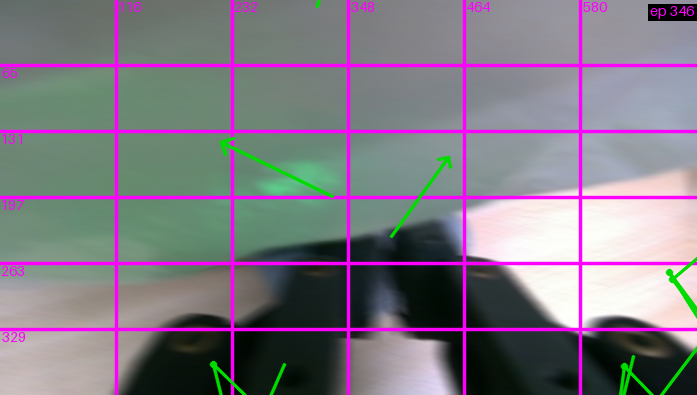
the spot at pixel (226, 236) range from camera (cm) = 11.3
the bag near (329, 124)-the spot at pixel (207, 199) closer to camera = spot at pixel (207, 199)
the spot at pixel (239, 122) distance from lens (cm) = 14.4
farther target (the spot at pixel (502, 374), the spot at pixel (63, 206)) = spot at pixel (63, 206)
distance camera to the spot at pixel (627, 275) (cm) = 17.1
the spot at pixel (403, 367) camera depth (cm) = 11.7
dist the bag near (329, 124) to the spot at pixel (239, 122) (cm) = 3.6
